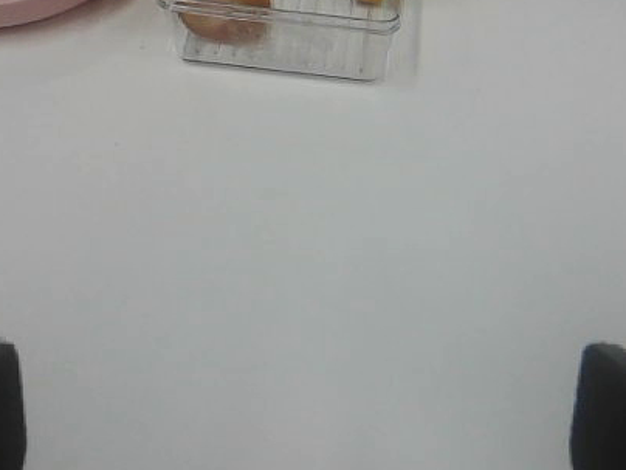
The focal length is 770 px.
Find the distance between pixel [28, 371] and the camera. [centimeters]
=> Looks like 33.8cm.
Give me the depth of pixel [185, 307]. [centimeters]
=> Pixel [185, 307] sits about 35.7cm away.
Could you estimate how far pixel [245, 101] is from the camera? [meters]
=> Estimated at 0.428m.
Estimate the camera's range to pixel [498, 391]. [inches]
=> I'd estimate 13.5in.
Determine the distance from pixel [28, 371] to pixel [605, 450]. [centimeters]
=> Roughly 27.9cm.
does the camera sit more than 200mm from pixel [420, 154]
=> Yes
